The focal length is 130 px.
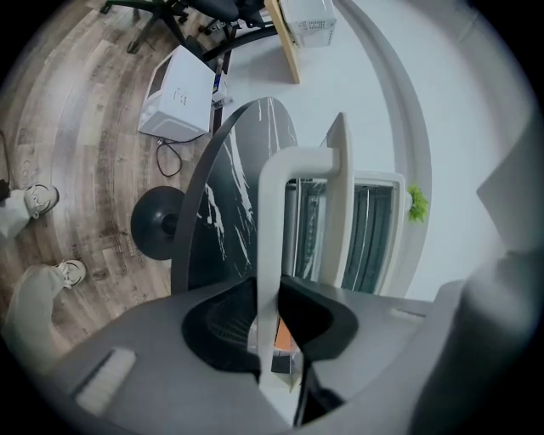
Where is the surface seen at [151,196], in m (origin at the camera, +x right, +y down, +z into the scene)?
(-0.594, -0.091, 0.519)

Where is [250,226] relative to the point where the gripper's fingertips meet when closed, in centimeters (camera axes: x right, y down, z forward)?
(-2.5, -4.2, 1.3)

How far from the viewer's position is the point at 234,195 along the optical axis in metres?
0.10

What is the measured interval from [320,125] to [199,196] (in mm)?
898

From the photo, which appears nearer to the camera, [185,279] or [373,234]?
[185,279]

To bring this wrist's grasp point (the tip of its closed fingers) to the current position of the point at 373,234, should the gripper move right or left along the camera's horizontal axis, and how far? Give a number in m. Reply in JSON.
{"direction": "right", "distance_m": 0.233}

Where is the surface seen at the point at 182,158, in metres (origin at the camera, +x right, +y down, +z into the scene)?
(-0.540, -0.354, 0.683)

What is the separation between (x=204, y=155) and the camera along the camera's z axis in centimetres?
7.4

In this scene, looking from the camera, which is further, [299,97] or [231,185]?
[299,97]

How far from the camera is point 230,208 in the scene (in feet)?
0.30

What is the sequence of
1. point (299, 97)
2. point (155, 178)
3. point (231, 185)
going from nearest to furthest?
point (231, 185) < point (155, 178) < point (299, 97)

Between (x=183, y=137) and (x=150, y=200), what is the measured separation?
393 millimetres

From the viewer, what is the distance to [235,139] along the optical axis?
3.48 inches

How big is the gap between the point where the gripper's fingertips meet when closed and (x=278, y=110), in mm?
260

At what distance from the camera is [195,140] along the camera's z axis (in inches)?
29.66

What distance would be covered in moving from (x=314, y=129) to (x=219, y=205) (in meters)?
0.87

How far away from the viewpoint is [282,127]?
0.23 metres

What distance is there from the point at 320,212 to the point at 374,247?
0.519 ft

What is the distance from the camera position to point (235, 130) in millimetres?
88

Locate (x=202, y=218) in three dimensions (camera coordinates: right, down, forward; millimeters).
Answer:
(-36, 2, 67)

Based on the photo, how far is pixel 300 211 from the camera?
290mm

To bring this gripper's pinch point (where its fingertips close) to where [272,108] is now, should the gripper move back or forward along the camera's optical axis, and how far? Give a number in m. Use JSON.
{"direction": "forward", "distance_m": 0.056}

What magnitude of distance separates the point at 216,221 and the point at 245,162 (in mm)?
59

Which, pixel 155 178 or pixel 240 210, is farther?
pixel 155 178

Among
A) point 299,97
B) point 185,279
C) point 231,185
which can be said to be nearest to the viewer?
point 185,279

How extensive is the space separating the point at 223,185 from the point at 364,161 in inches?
34.19

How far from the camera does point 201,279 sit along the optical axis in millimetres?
65
